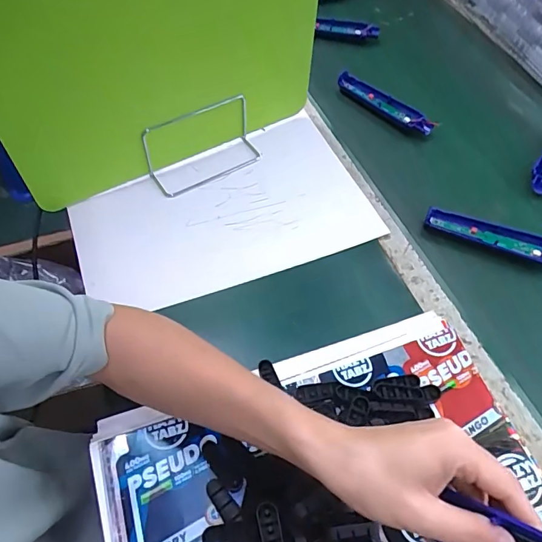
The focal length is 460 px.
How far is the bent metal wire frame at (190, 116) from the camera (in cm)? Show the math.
Endpoints: (147, 167), (247, 129)
Actual size ≈ 14.1 cm
Size in the image = √((247 - 147)² + (167 - 129)²) = 107 px
Distance = focal length × actual size / size in the image = 460 × 14.1 / 107 = 60.6 cm
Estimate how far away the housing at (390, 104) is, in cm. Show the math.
Endpoints: (337, 80), (431, 132)
Actual size ≈ 16.8 cm
Size in the image = √((431 - 337)² + (132 - 80)²) = 107 px
Distance = focal length × actual size / size in the image = 460 × 16.8 / 107 = 72.2 cm
